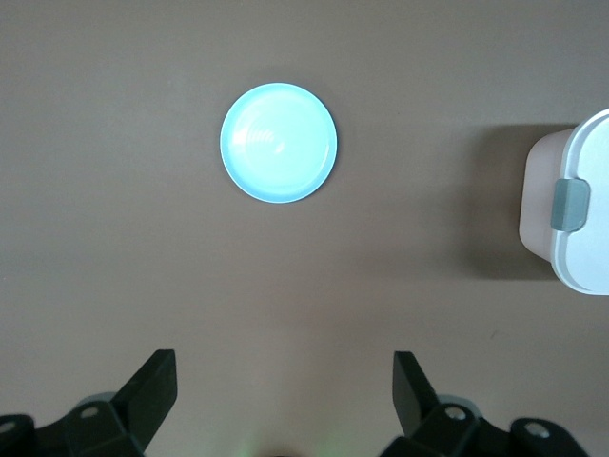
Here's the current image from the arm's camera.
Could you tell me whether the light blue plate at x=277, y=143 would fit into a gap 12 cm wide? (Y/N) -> N.
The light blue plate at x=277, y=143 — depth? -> Around 59.3 cm.
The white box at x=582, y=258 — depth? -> Around 46.8 cm.
